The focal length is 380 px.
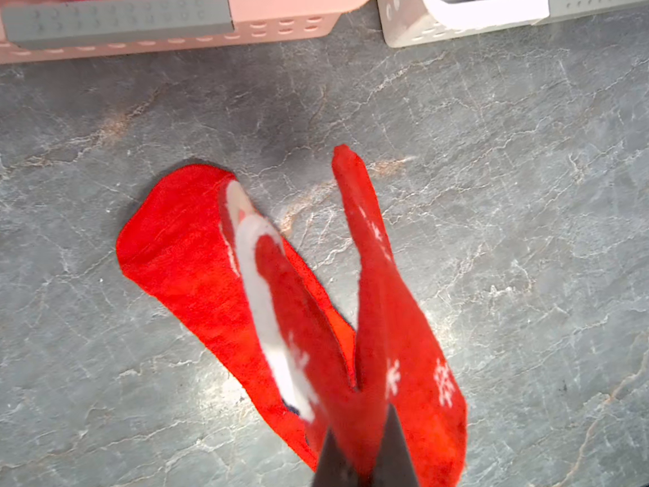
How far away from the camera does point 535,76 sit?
25.7 cm

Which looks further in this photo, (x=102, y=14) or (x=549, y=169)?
(x=549, y=169)

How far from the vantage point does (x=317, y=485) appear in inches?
2.86

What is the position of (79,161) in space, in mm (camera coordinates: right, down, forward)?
(-140, -45, 227)

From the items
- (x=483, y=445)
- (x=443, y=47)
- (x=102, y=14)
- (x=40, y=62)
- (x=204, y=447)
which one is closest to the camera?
(x=102, y=14)

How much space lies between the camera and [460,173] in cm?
26.2

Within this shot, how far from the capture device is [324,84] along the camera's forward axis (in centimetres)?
23.8

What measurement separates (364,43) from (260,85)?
0.072 metres

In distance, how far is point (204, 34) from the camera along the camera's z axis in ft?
0.522

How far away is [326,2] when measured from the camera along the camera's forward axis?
0.504 ft

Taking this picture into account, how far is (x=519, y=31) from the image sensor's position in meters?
0.250

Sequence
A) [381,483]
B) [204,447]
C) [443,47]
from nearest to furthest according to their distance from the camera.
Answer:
[381,483] < [443,47] < [204,447]

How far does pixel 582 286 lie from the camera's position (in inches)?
11.54

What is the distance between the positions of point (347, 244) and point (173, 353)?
129mm

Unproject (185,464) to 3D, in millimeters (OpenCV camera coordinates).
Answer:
(-90, 135, 268)

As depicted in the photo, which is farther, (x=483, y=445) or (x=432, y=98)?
(x=483, y=445)

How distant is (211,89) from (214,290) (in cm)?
11.6

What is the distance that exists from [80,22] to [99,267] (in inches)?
5.45

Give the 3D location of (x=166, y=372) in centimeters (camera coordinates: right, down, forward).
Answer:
(-9.9, 7.5, 25.6)

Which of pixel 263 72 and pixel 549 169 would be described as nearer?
pixel 263 72

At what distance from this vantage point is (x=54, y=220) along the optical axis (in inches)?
9.10

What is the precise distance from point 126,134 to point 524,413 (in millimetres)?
343

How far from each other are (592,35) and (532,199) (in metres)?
0.123
